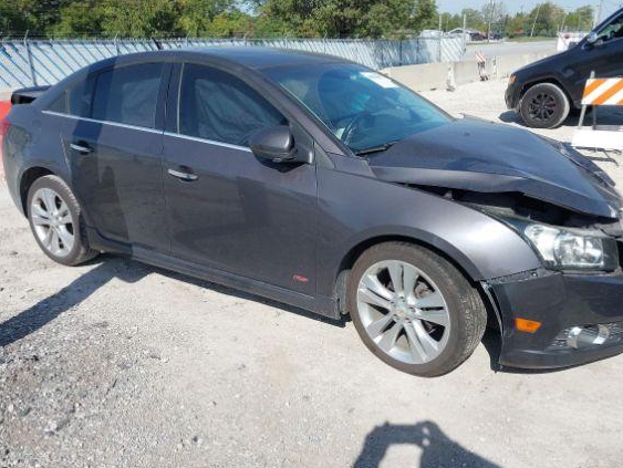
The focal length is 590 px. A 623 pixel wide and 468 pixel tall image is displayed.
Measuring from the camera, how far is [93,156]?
4.23m

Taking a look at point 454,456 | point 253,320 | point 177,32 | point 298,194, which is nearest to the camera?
point 454,456

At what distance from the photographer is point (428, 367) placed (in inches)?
126

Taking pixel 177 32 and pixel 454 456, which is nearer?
pixel 454 456

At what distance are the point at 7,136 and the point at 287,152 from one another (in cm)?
303

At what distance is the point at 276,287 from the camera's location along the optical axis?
11.9ft

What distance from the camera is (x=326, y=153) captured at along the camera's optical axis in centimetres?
331

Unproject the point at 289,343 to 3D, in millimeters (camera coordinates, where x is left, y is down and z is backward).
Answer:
(137, 678, -3683)

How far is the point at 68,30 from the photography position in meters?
42.0

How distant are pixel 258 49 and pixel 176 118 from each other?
35.1 inches

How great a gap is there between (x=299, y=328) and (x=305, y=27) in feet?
119

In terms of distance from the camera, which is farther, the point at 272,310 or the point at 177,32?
the point at 177,32

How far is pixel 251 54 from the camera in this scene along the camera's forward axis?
403 cm

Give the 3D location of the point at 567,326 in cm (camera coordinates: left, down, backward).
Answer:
(-126, 46, -291)

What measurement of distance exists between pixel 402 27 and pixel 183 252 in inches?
1514

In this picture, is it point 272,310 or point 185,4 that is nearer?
point 272,310

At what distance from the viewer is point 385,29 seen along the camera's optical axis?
1497 inches

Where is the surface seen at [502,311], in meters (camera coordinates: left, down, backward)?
(-0.94, 0.38, -2.91)

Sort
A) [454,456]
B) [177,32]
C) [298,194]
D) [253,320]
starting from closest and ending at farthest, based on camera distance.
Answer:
1. [454,456]
2. [298,194]
3. [253,320]
4. [177,32]

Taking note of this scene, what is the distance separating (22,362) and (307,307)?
166 centimetres

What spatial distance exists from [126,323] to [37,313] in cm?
66

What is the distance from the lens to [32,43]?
1862 cm

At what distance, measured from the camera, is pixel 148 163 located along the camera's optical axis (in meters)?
3.91
